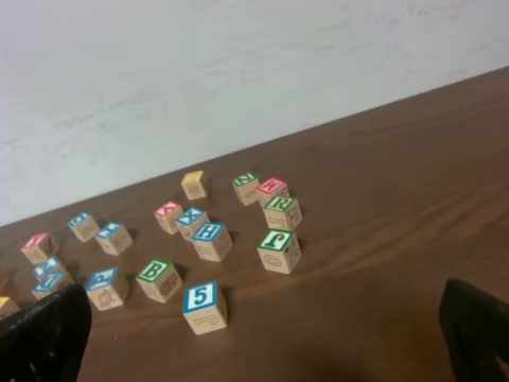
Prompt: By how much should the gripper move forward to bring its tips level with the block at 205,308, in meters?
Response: 0.149 meters forward.

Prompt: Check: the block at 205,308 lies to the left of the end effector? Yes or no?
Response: yes

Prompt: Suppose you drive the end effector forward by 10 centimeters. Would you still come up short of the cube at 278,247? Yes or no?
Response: yes

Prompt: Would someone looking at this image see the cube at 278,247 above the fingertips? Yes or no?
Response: Yes.

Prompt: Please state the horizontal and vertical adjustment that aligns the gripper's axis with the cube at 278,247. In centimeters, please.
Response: To line the gripper up with the cube at 278,247 in its own frame, it should move 1.6 centimeters to the right and 11.3 centimeters down.

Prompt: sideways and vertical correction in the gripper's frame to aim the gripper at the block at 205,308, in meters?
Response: The in-plane displacement from the gripper axis to the block at 205,308 amounts to 0.047 meters to the left and 0.139 meters down.

